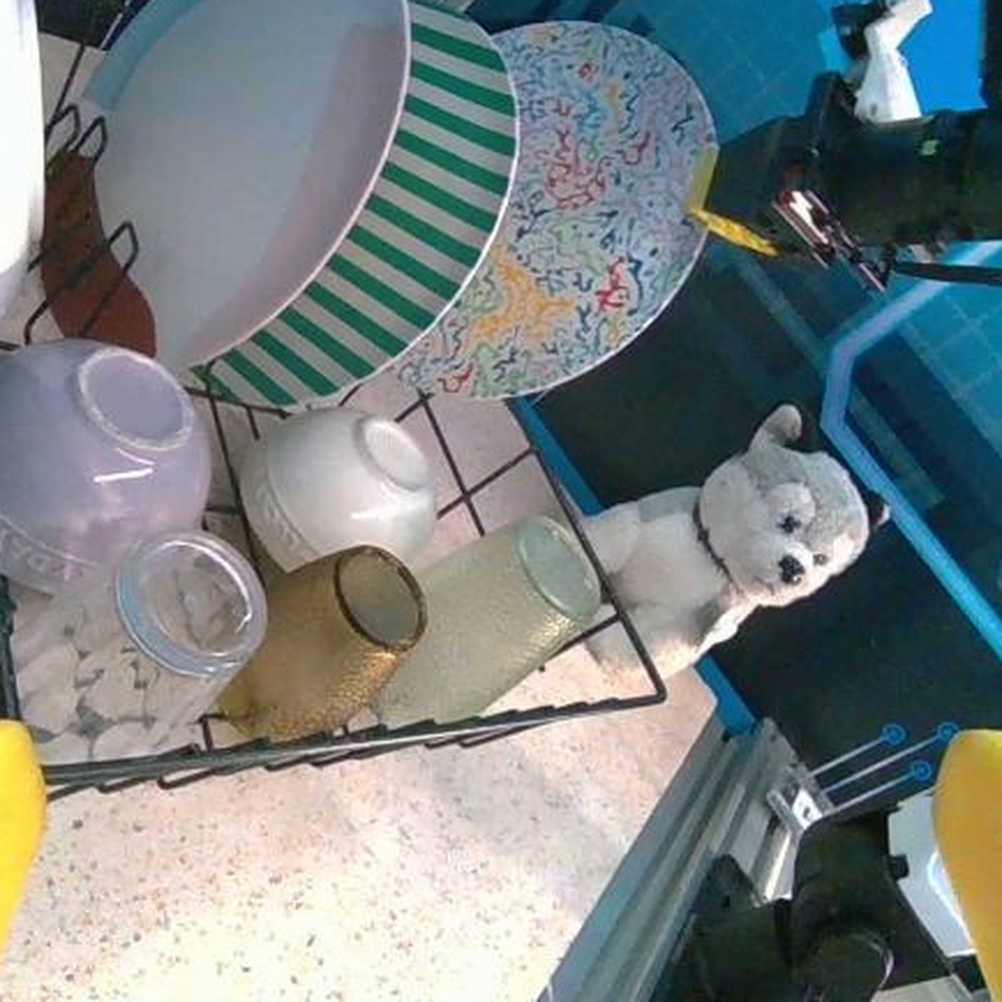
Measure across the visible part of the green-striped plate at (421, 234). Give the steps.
Actual span ≈ 21.7 cm
Edge pixels: (285, 404), (495, 49)
Apparent span = √((495 − 285)² + (404 − 49)²) = 412 px
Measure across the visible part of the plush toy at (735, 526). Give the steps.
Actual span ≈ 10.0 cm
Edge pixels: (708, 479), (781, 605)
Apparent span = √((781 − 708)² + (605 − 479)²) = 146 px
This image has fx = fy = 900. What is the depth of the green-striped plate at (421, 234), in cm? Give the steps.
Distance from the camera = focal length × actual span / apparent span = 900 × 21.7 / 412 = 47.4 cm
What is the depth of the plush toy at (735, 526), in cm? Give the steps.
Distance from the camera = focal length × actual span / apparent span = 900 × 10.0 / 146 = 61.6 cm
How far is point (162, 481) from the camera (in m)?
0.359
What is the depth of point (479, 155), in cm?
45.6
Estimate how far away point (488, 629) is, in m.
0.414
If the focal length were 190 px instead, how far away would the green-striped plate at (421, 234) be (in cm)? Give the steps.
Distance from the camera = focal length × actual span / apparent span = 190 × 21.7 / 412 = 10.0 cm
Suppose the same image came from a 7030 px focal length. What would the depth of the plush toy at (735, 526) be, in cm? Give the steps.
Distance from the camera = focal length × actual span / apparent span = 7030 × 10.0 / 146 = 481.5 cm
